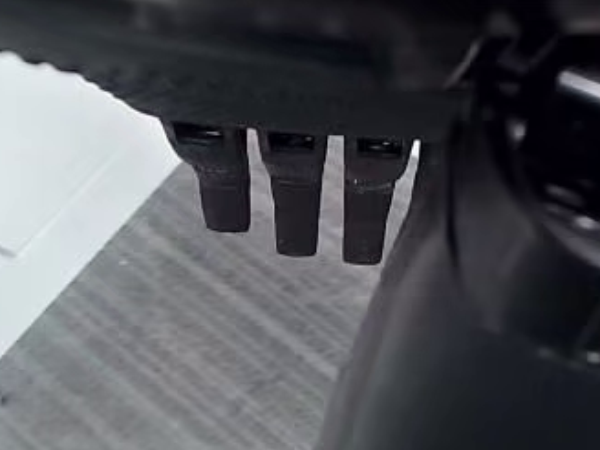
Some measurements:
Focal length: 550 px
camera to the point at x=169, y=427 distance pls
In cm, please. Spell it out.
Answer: sixty-five centimetres
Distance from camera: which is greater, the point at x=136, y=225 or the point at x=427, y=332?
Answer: the point at x=136, y=225
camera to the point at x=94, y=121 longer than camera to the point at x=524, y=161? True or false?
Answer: true
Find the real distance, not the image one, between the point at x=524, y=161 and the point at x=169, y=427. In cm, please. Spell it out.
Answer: sixty-seven centimetres
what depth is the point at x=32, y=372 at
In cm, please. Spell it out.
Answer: seventy centimetres
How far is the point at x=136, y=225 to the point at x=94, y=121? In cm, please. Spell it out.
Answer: seventeen centimetres
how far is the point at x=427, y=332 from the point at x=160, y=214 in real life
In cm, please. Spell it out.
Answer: seventy-two centimetres
